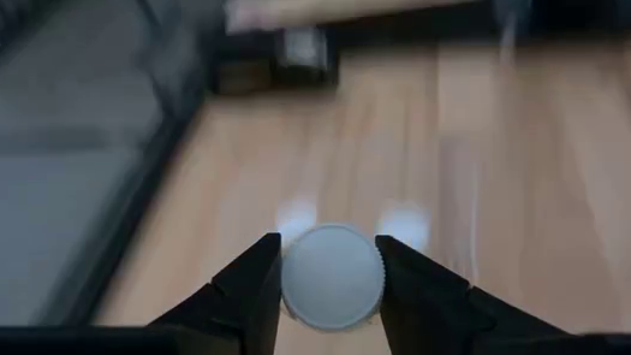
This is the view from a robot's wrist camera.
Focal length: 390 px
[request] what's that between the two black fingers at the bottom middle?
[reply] it's a round, pale grey-white thing that looks like a lid or cap.
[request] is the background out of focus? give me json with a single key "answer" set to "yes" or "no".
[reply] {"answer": "yes"}
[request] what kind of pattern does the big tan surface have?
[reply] it has blurry, streaky lines like wood grain running along it.
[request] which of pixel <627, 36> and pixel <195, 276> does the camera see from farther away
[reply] Pixel <627, 36>
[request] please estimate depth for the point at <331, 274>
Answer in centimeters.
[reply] Roughly 9.5 centimetres
